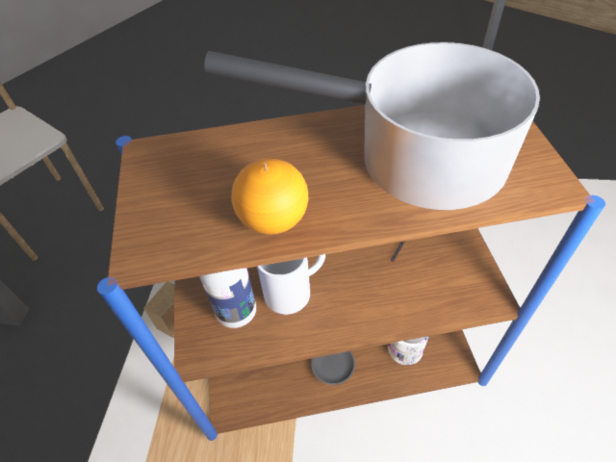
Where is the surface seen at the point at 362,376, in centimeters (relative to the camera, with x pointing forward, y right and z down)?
(88.2, 10.2, 27.4)

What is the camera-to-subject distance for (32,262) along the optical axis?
2.19m

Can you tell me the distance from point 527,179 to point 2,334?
2.15 meters

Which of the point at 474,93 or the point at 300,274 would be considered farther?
the point at 300,274

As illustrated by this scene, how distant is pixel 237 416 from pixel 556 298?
0.69 meters

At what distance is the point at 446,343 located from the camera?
3.008 feet

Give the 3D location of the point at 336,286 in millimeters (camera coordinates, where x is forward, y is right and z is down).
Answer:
(727, 44, 86)

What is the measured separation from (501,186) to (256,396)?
59.0 cm

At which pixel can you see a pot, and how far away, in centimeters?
(424, 105), 58.7 centimeters

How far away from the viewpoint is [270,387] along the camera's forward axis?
0.88 metres

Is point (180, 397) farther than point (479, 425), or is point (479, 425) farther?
point (479, 425)

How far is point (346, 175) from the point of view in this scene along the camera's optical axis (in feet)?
1.76

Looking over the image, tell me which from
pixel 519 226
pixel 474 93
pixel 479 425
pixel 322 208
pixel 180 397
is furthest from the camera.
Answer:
pixel 519 226

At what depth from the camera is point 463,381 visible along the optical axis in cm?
86.8

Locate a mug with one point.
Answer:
(289, 286)

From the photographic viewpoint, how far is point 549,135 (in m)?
2.58

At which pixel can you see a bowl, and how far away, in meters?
(334, 368), 0.891 meters

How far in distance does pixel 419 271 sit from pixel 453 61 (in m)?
0.33

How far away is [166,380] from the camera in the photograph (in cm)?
61.7

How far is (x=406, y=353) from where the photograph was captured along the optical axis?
850 millimetres
